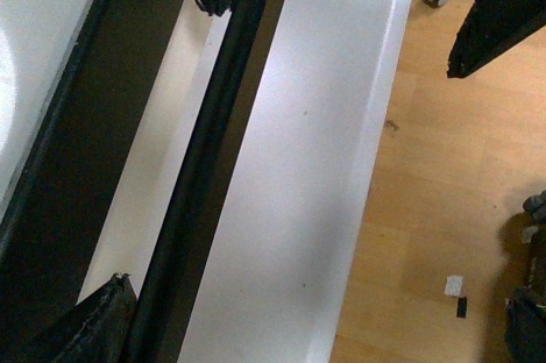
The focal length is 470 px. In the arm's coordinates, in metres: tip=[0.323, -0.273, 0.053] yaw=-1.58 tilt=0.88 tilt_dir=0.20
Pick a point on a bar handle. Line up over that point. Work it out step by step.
Bar handle: at (201, 190)
Going straight down, the gripper lands at: (374, 338)
Error right in the image ≈ -0.021 m
Error up in the image ≈ 0.017 m
Image right, in the arm's axes = (cos(yaw), sin(yaw)) = (cos(-1.58), sin(-1.58)) = (-0.009, -1.000)
Image up, in the arm's axes = (-sin(yaw), cos(yaw)) = (1.000, -0.009)
Move = error right · image right + error up · image up = -0.021 · (-0.009, -1.000) + 0.017 · (1.000, -0.009) = (0.017, 0.021) m
Goal = tip + move = (0.323, -0.273) + (0.017, 0.021) = (0.340, -0.252) m
Distance to move = √(0.017² + 0.021²) = 0.027 m
Already lined up (within 0.02 m)? 0.027 ≥ 0.02, so no
